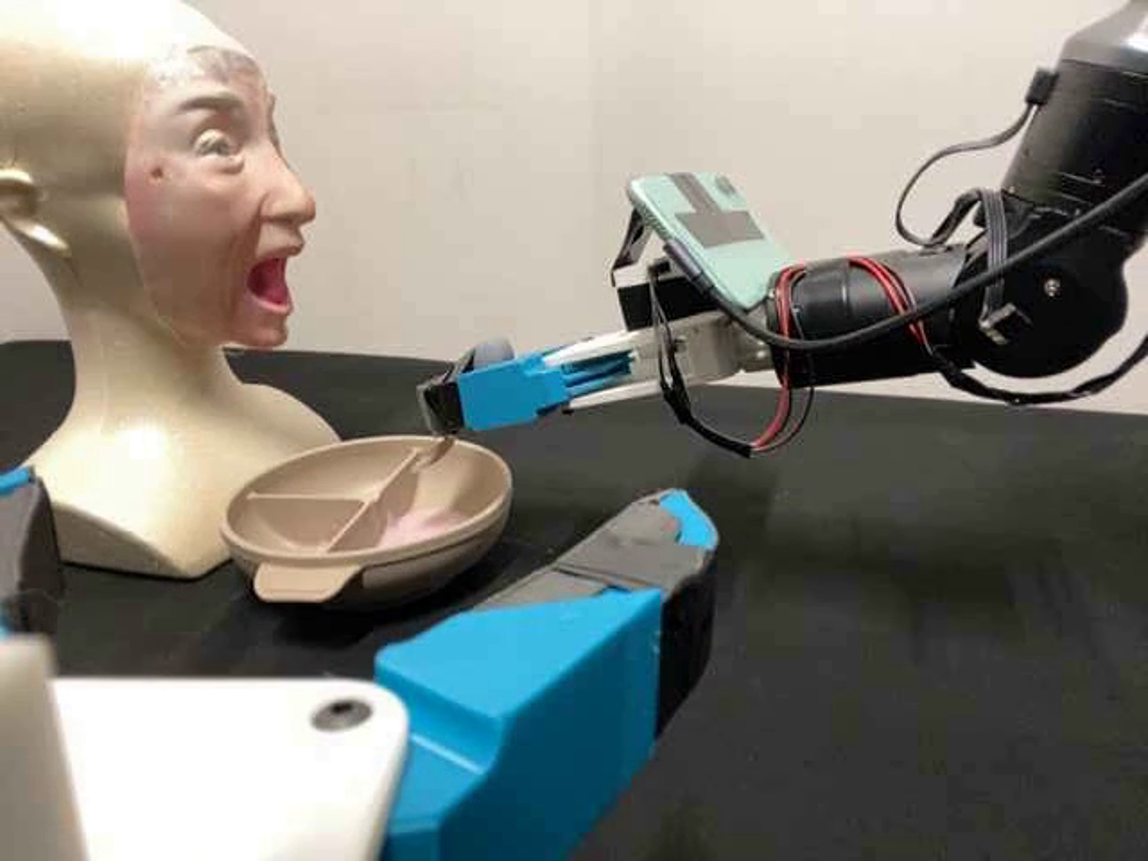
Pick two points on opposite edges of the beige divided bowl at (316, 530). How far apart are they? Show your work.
Physical size ≈ 16.3 cm
Edges: (225, 519), (506, 519)
Size in the image = 506 − 225 = 281 px
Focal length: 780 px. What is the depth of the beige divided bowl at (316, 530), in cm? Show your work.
Depth = focal length × physical size ÷ size in the image = 780 × 16.3 ÷ 281 = 45.2 cm
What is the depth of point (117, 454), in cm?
49.2
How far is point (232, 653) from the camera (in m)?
0.411
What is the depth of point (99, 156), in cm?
42.6
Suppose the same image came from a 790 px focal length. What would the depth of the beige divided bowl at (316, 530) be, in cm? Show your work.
Depth = focal length × physical size ÷ size in the image = 790 × 16.3 ÷ 281 = 45.8 cm
